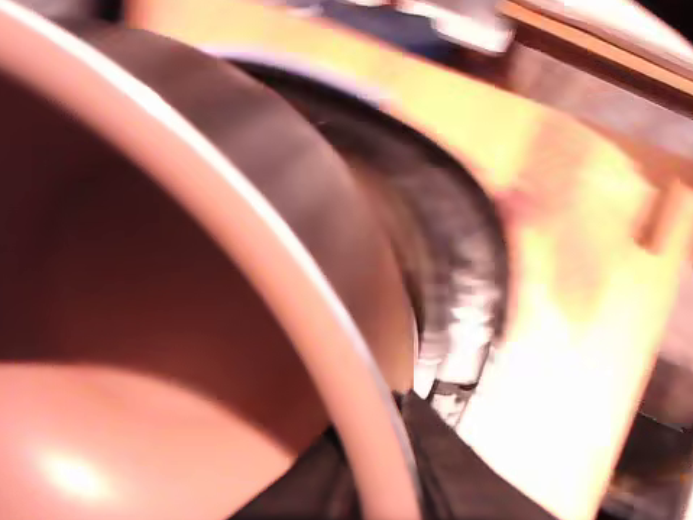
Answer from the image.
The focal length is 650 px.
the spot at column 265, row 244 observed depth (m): 0.08
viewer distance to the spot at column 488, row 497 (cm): 9
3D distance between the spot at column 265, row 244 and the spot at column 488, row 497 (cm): 5
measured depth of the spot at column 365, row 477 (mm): 91
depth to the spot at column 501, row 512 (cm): 8
